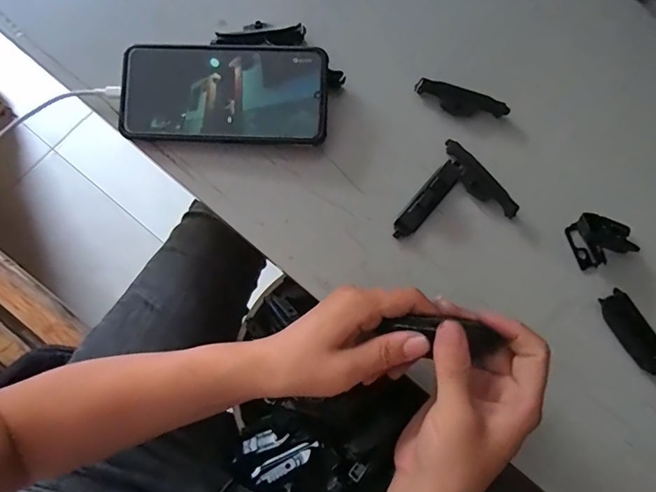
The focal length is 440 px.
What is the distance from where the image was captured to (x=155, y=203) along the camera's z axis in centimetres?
109.9

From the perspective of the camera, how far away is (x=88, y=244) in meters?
1.04

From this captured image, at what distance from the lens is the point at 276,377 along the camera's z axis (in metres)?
0.27

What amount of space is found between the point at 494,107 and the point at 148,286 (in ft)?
1.31

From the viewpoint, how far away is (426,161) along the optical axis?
1.254 feet

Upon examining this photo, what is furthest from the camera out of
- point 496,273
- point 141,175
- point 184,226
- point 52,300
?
point 141,175

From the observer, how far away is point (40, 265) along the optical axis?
1.02m

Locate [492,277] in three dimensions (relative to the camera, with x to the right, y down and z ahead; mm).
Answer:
(137, 26, 371)

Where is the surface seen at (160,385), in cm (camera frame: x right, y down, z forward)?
(-10.8, 9.0, 28.7)

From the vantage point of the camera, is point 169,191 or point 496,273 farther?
point 169,191

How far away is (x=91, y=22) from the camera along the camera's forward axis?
1.481 feet

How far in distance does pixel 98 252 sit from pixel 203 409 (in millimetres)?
894

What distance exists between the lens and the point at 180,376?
28.9 cm

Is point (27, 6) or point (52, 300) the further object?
point (52, 300)

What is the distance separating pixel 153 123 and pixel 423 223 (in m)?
0.24

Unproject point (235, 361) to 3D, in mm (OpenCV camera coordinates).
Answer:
(-60, 75, 287)

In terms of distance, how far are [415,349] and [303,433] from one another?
265mm

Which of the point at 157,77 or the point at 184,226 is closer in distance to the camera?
the point at 157,77

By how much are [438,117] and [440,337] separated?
21.4 cm

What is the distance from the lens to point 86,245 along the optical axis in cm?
103.5

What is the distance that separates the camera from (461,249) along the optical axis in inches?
14.64

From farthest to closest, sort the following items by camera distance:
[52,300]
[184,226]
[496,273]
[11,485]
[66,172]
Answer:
[66,172]
[52,300]
[184,226]
[496,273]
[11,485]

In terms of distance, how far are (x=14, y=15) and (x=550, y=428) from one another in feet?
1.97
